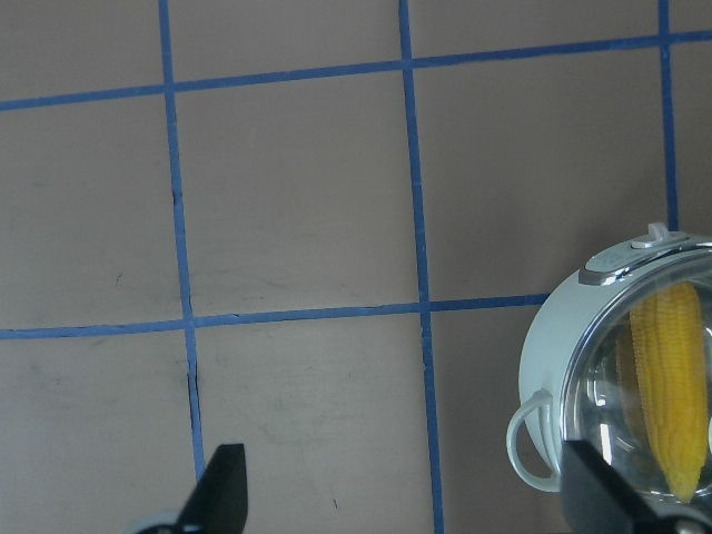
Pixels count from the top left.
Query: Checking: how far is pixel (183, 254) from my camera right now? Reply in plain English.
Result: About 0.523 m from the camera.
Query: Camera distance of pixel (140, 215)? Reply in plain English.
Result: Roughly 0.525 m from the viewpoint.
Query: From where this photo was taken, how far away is pixel (199, 26)? Reply in plain English.
Result: 0.514 m, roughly.
Query: How far from pixel (388, 507) is pixel (567, 247)? Reply in plain English.
Result: Looks like 0.313 m.
Query: Please verify whether the lens is less than 1.1 m from pixel (433, 408). Return a boolean.
Result: true
Query: What is the distance between the camera and pixel (211, 313)? Reply in plain English.
Result: It's about 0.523 m away.
Query: What's the depth of pixel (388, 507) in this frame? Reply in plain English.
Result: 0.516 m.
Query: From where this photo was taken, how far away is pixel (567, 247)? Reply in plain English.
Result: 0.496 m, roughly.
